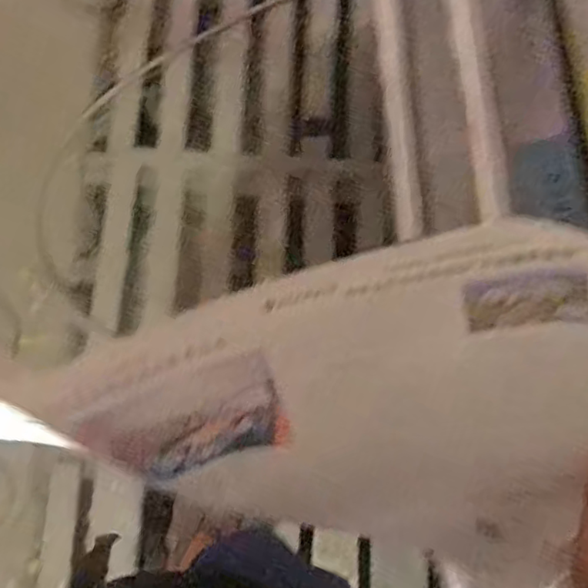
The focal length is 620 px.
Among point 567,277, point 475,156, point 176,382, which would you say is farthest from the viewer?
point 475,156

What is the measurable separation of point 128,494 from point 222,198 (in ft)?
2.419

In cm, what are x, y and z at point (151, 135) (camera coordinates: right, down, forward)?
(-38.7, -42.5, 160.1)

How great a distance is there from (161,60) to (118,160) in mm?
305

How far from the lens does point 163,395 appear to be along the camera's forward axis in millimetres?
363

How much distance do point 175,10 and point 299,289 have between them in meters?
1.690

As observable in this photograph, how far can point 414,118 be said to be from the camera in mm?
829

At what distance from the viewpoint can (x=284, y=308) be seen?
348 millimetres

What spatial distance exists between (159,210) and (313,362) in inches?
51.21

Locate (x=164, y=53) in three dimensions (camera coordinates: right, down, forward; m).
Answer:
(-0.366, -0.672, 1.664)

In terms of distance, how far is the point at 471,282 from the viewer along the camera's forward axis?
33.9 centimetres

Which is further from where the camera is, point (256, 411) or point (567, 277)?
point (256, 411)

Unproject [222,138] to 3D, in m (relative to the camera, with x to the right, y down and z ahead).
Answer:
(-0.203, -0.426, 1.657)

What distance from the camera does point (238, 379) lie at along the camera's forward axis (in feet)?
1.223

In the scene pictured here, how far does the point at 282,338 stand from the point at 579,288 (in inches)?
5.94

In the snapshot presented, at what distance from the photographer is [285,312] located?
350mm

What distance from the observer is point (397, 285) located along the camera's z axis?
0.343 metres

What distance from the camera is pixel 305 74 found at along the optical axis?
1703 mm

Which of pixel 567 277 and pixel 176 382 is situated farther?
pixel 176 382

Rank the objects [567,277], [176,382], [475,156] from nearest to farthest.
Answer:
[567,277] < [176,382] < [475,156]

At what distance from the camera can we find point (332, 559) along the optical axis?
132.4cm

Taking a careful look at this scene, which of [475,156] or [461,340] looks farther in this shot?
[475,156]

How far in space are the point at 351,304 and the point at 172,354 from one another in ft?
0.345
